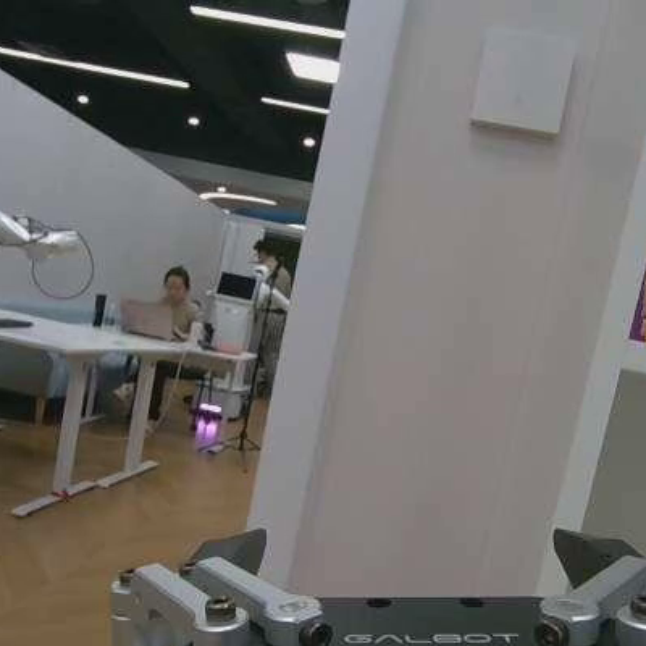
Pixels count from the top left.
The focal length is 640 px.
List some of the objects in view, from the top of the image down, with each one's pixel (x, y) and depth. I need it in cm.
white wall switch: [524, 79]; 60.3 cm
white plastic bottle: [112, 314]; 426.1 cm
laptop: [154, 320]; 410.0 cm
black tripod: [243, 443]; 448.2 cm

